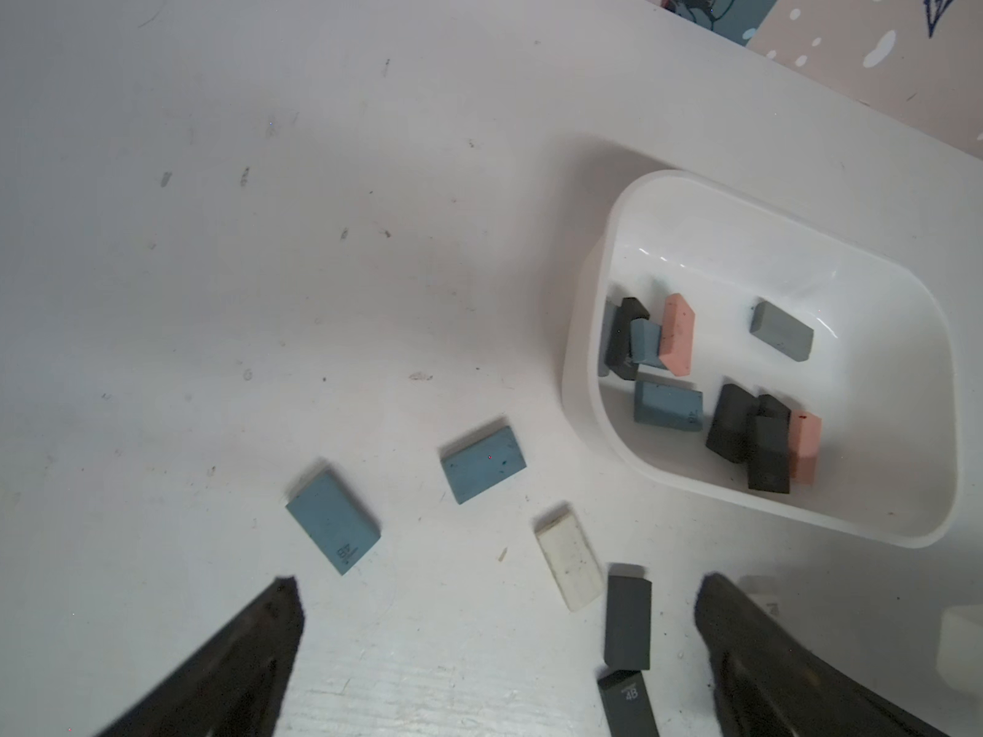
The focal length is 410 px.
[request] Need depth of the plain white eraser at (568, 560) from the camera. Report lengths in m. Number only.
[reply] 0.234
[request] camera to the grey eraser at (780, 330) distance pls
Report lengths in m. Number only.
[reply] 0.299
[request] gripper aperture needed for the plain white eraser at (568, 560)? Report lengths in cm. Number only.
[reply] 2.7
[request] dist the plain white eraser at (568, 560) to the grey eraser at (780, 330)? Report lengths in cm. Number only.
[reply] 21.8
